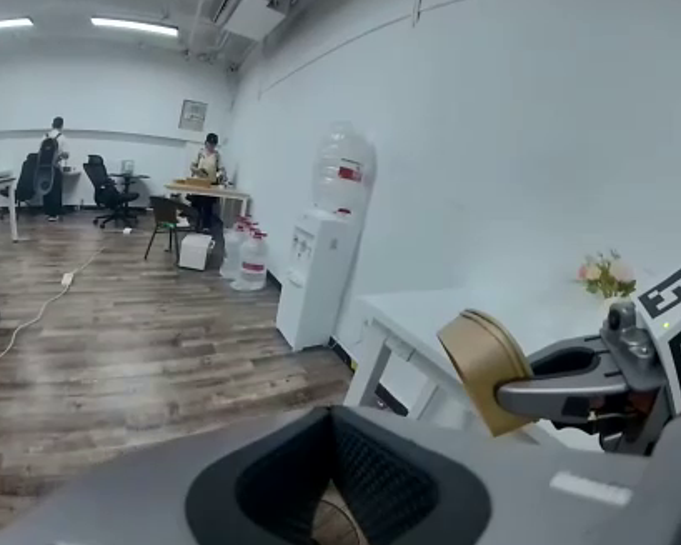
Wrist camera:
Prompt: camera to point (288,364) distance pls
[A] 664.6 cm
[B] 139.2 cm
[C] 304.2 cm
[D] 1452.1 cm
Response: B

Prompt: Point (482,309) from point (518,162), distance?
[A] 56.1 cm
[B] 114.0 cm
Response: A

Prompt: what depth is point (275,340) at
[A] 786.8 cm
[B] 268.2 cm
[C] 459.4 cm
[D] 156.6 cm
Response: D

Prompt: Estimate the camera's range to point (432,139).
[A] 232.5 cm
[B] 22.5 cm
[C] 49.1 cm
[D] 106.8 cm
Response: D

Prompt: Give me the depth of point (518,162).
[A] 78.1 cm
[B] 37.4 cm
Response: A

